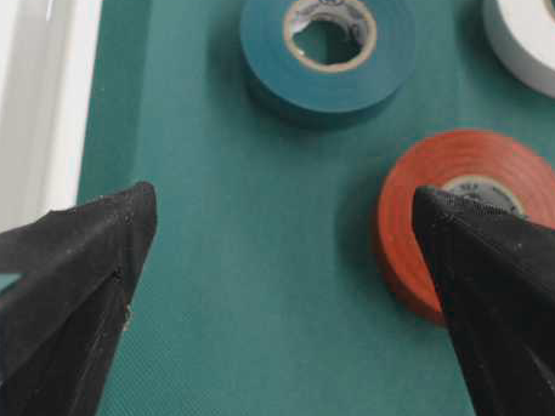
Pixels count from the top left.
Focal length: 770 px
Operator: So is the surface at (91, 342) further from the camera than 7 centimetres, would you say? Yes or no?
Robot: Yes
Operator: I'm wondering how far the surface at (264, 353) is from the surface at (91, 342).
Robot: Approximately 14.4 centimetres.
Operator: Please estimate how far the surface at (528, 308) lies from the surface at (204, 92).
Robot: About 21.6 centimetres, straight-line.
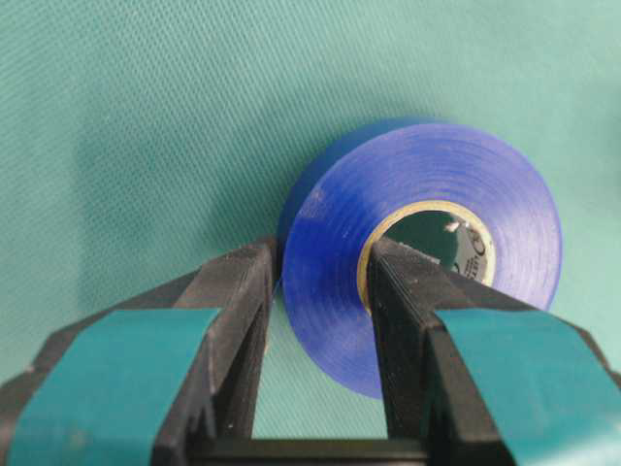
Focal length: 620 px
Operator: So is the surface at (159, 397) further from the camera than 20 centimetres, would you say? Yes or no?
Robot: No
Operator: I'm wondering how far the blue tape at (330, 301) is from the surface at (159, 397).
Robot: Approximately 7.9 centimetres.
Operator: Please estimate how far the surface at (277, 156) lies from the surface at (172, 132).
Robot: About 3.0 centimetres, straight-line.
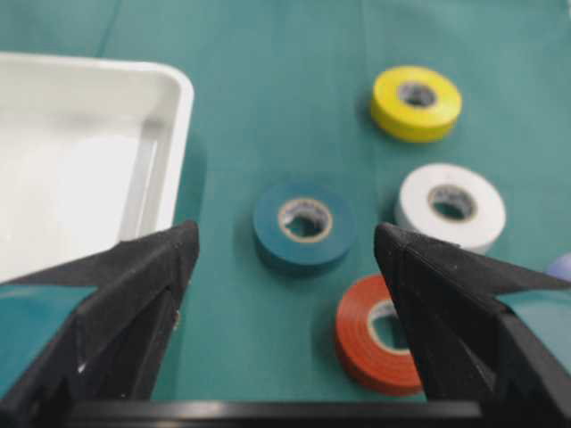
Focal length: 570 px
Operator: So is the surface at (174, 240) further from the camera than 5.9 centimetres, would you say? Yes or no?
Robot: Yes
Operator: I'm wondering how far the red roll at (379, 333) is from the teal roll at (304, 224).
Robot: Approximately 9.3 centimetres.
Operator: Please estimate how far the white roll at (450, 207) lies from the white case at (174, 135).
Robot: About 20.8 centimetres, straight-line.
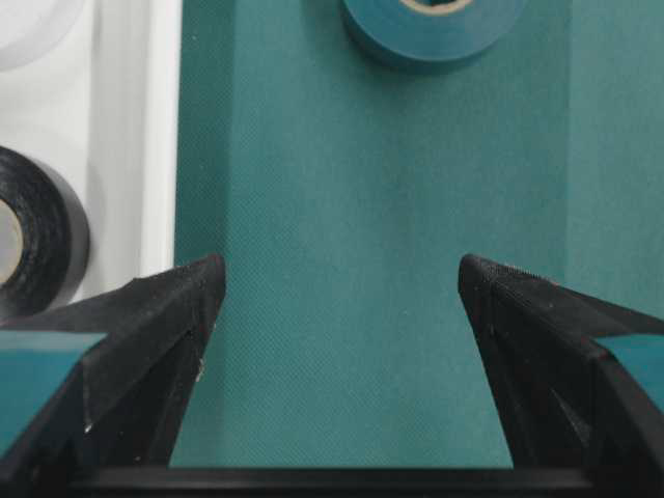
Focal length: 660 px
Operator: So is the surface at (40, 104) further from the camera than 10 centimetres, would you say? Yes or no?
Robot: Yes
Operator: I'm wondering how far the surface at (53, 444) is from the black roll at (32, 243).
Robot: Approximately 15.1 centimetres.
Operator: Please estimate how far the surface at (357, 123) lies from the surface at (297, 338).
Robot: About 8.4 centimetres, straight-line.
